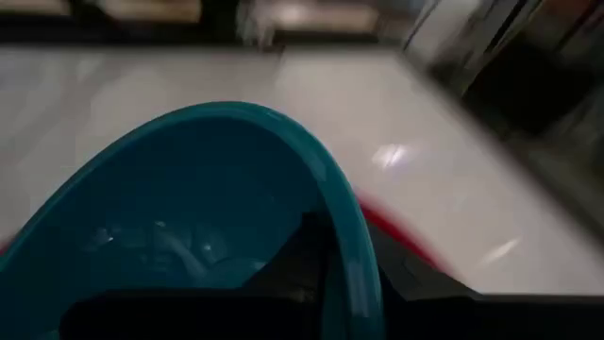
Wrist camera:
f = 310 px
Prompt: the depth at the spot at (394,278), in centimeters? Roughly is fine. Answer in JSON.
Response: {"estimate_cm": 6}

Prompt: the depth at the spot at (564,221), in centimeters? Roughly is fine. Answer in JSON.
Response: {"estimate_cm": 41}

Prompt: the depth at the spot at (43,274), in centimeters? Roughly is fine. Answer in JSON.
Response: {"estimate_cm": 14}

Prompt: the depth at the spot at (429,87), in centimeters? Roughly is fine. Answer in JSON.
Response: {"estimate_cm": 57}

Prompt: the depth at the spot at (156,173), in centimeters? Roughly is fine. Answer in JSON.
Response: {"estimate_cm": 15}

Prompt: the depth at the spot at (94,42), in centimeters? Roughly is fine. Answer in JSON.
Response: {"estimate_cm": 43}

